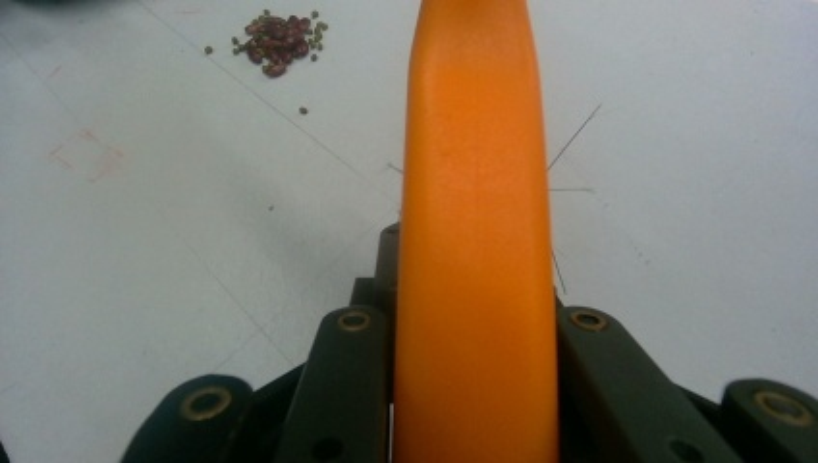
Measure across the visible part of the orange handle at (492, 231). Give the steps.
Physical size ~ 2.5 cm
Endpoints: (402, 231), (548, 231)
Size in pixels = 548 - 402 = 146 px
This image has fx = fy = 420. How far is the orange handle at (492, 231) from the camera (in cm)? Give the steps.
Distance from the camera = focal length * physical size / size in pixels = 420 * 2.5 / 146 = 7.2 cm
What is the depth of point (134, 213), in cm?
23.4
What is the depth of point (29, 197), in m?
0.243
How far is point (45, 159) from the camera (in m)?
0.257
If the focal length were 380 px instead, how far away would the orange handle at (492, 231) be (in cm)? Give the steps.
Distance from the camera = focal length * physical size / size in pixels = 380 * 2.5 / 146 = 6.5 cm
